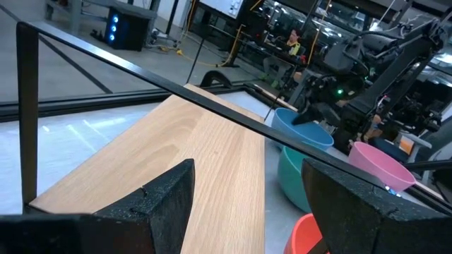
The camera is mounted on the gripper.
> Relative to the photo, should the green bowl at 294,188 be pushed down or up so it arrives at the light-brown shelf board at 181,132?
up
> Moving the green bowl at 294,188 horizontally to reach the light-brown shelf board at 181,132: right or left?
left
